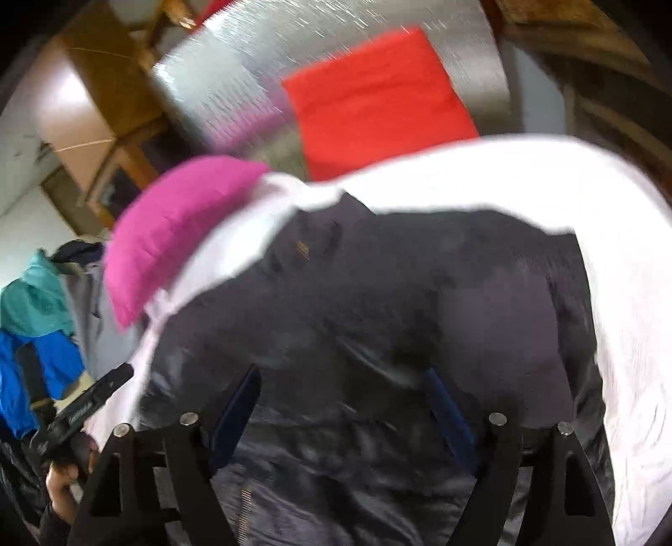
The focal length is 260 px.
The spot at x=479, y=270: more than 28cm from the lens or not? no
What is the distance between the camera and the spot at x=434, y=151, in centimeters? 39.8cm
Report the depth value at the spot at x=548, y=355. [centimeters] 10.6cm
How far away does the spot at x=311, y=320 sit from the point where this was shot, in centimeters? 23.0cm
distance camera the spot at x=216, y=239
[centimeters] 40.8cm
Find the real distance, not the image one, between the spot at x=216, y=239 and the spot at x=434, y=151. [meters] 0.423m
